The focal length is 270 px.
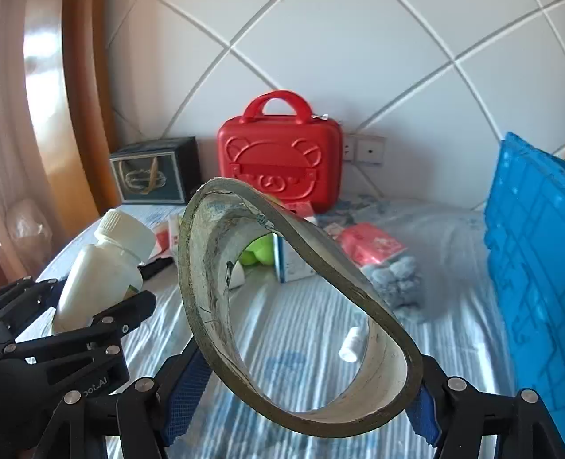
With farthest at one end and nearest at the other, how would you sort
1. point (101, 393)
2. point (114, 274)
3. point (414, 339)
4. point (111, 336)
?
point (414, 339)
point (114, 274)
point (111, 336)
point (101, 393)

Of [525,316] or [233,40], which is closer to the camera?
[525,316]

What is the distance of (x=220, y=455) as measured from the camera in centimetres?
24.3

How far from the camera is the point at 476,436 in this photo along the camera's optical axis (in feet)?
0.131

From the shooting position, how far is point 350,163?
2.437 feet

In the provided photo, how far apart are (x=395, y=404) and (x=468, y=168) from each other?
812 mm

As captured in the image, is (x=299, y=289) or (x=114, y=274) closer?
(x=114, y=274)

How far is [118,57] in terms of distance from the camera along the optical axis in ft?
2.185

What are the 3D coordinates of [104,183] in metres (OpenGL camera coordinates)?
(-0.644, 0.181, -0.831)

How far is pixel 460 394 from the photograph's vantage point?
0.058 meters

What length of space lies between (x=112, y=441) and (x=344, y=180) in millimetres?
809

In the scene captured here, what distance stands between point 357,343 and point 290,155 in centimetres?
41.0

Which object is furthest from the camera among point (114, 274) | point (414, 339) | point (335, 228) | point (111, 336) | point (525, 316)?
point (335, 228)

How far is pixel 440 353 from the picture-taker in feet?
1.121

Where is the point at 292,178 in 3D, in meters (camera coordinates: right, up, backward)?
(0.021, 0.116, -0.619)

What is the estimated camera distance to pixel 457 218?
0.666 m

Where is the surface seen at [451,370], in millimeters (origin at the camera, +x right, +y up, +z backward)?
(255, -208, -314)

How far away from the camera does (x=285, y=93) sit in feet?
1.855

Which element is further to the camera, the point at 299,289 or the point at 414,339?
the point at 299,289

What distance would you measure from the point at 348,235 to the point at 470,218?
444 millimetres

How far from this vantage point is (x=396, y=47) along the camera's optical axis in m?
0.537

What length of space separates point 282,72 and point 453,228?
0.616m

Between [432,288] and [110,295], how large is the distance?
0.511m
